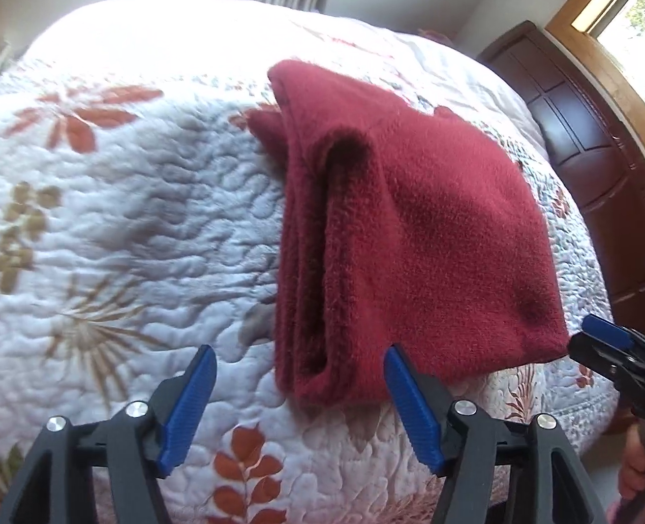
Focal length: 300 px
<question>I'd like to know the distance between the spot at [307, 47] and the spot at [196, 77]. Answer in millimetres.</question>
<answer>It comes to 584 mm.</answer>
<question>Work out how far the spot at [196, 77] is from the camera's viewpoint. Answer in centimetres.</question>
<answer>That's 35.3 cm.</answer>
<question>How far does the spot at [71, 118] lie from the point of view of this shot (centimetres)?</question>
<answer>Its depth is about 20.3 cm.</answer>
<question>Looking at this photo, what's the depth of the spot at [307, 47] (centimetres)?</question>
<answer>76.3 cm.</answer>
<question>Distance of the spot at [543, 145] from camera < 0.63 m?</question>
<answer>no</answer>
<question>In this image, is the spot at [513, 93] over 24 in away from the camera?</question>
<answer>yes</answer>
